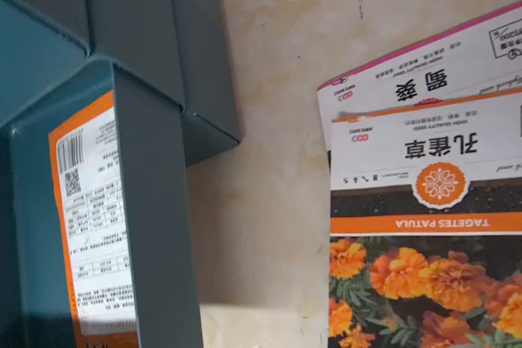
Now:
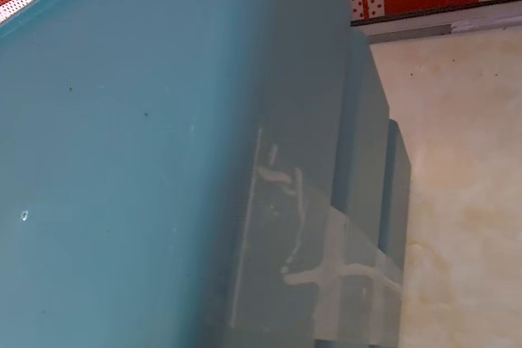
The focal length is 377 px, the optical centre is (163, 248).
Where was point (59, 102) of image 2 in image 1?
out of view
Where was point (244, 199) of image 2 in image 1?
out of view
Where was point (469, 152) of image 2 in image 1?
out of view
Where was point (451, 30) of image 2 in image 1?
out of view
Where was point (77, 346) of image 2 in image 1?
out of view
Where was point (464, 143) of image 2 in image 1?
out of view
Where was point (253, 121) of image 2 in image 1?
out of view
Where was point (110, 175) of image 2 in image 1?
out of view
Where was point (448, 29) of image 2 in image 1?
out of view
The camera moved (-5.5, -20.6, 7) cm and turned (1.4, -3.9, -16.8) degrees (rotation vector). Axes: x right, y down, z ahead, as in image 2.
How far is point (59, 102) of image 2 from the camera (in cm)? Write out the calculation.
Match in image 1: out of view, so can't triangulate
Estimated depth: about 15.1 cm
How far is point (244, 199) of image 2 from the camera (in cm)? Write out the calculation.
Match in image 1: out of view, so can't triangulate
Estimated depth: about 9.1 cm
